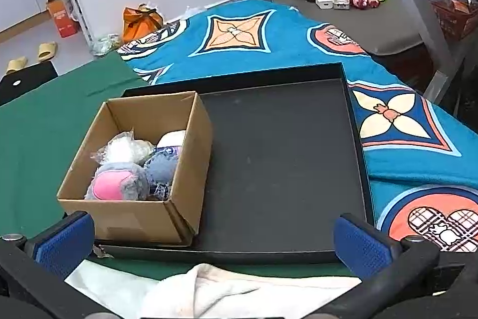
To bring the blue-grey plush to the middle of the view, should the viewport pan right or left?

Left.

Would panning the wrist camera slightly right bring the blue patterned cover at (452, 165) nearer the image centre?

Yes.

